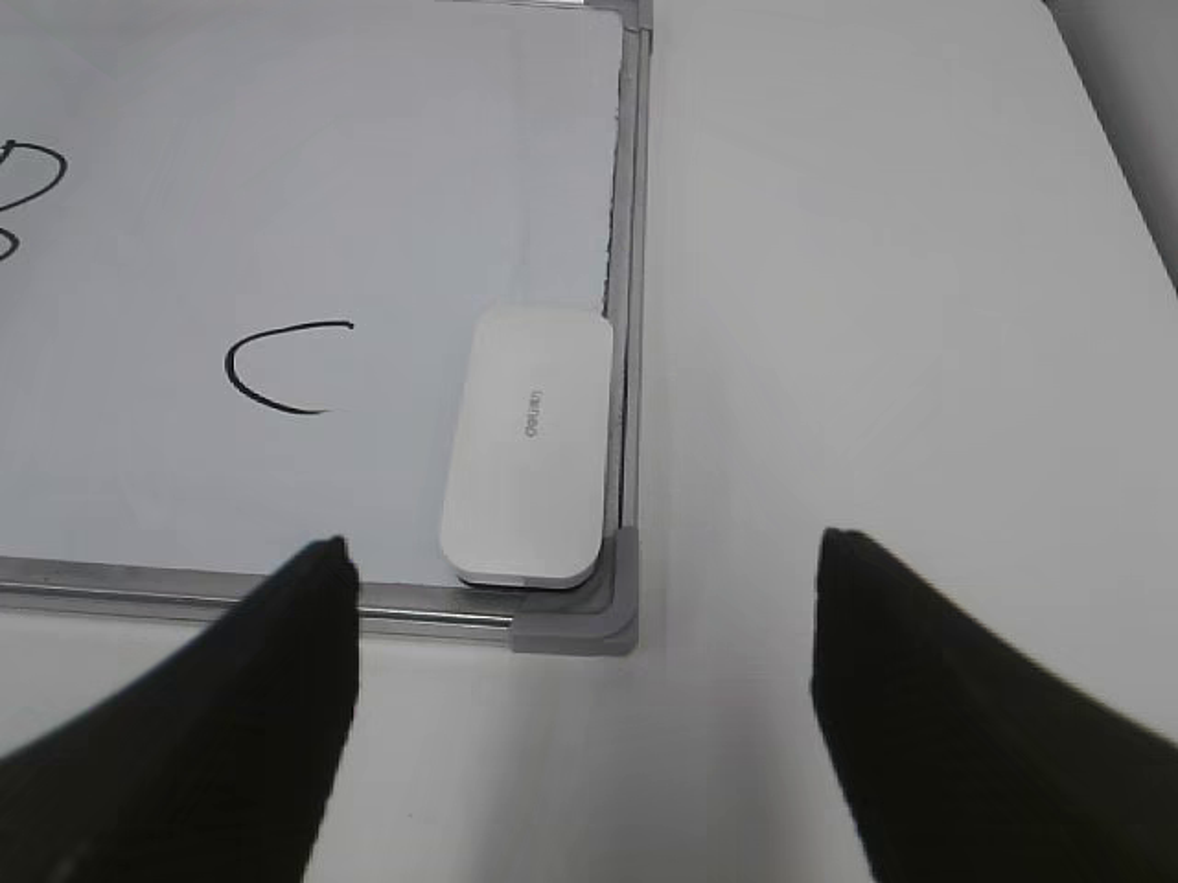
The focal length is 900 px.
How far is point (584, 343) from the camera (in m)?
0.404
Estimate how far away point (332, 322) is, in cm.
42.9
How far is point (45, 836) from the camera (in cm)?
6.1
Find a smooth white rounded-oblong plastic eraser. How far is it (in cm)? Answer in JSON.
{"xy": [525, 488], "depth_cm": 35.7}
